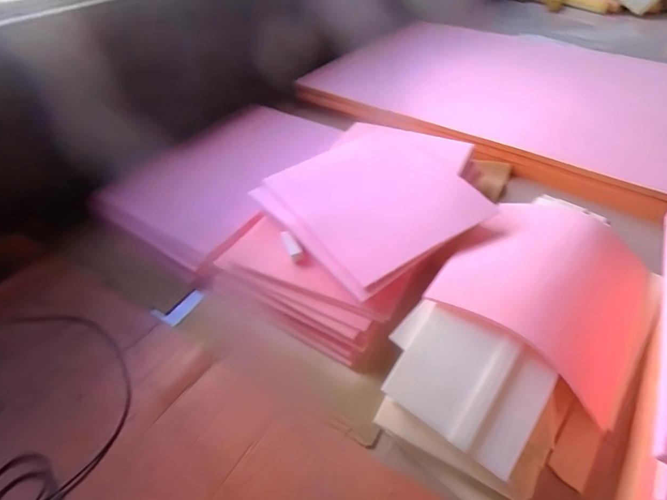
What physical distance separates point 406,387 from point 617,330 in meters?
0.888

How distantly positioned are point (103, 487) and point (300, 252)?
109.3 centimetres

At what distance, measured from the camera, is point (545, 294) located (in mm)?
1493

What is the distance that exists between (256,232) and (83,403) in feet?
3.225

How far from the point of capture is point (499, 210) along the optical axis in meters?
1.899

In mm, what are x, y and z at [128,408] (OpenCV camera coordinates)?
(-799, 628, 1595)

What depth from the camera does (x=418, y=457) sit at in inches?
53.03

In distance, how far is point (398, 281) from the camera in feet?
5.273

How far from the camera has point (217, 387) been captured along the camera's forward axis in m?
1.592

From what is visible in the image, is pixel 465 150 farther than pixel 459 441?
Yes

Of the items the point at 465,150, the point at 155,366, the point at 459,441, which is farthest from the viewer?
the point at 465,150

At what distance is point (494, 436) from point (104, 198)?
7.040 feet

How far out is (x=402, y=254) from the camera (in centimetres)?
183.2

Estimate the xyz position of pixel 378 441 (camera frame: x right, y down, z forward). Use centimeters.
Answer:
(17.3, 71.5, 140.8)

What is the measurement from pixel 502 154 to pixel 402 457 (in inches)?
78.90

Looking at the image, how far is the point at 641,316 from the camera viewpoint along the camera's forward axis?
4.740 ft

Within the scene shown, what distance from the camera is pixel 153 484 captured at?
1.381m

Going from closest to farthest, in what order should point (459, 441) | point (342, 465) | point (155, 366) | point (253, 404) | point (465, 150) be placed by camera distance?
point (459, 441) → point (342, 465) → point (253, 404) → point (155, 366) → point (465, 150)

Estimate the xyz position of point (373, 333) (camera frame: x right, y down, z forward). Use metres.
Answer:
(0.173, 0.345, 1.571)

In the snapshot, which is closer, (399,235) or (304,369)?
(304,369)

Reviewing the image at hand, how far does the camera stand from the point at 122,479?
140.1 cm

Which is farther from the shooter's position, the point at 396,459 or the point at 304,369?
the point at 304,369

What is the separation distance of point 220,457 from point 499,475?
97.4cm
